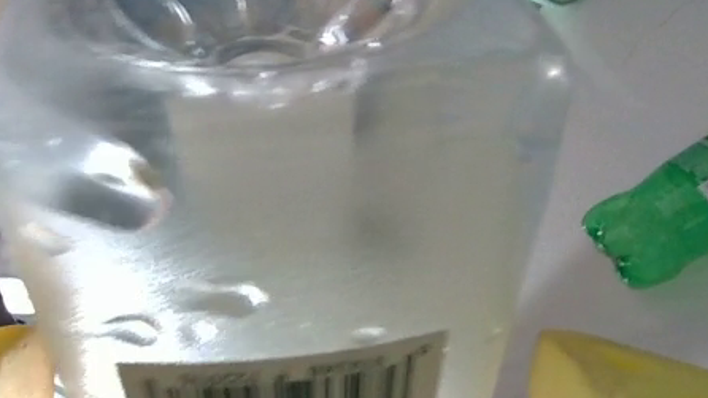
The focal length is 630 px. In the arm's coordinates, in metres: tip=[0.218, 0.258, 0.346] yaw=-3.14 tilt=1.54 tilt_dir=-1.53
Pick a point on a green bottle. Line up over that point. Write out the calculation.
Green bottle: pixel (700, 206)
Spot straight below the gripper: below the picture
Offset right in the picture ≈ 0.051 m
Offset up in the picture ≈ 0.237 m
Picture right, in the arm's axes = (cos(yaw), sin(yaw)) = (cos(-3.14), sin(-3.14)) = (-1.000, -0.002)
Picture up, in the arm's axes = (-sin(yaw), cos(yaw)) = (0.002, -1.000)
Move = offset right × picture right + offset up × picture up = 0.051 × (-1.000, -0.002) + 0.237 × (0.002, -1.000) = (-0.051, -0.237) m
Goal = tip + move = (0.218, 0.258) + (-0.051, -0.237) = (0.167, 0.021) m
Distance to move = √((-0.051)² + (-0.237)²) = 0.242 m
Lined up already (within 0.02 m)? 0.242 ≥ 0.02, so no
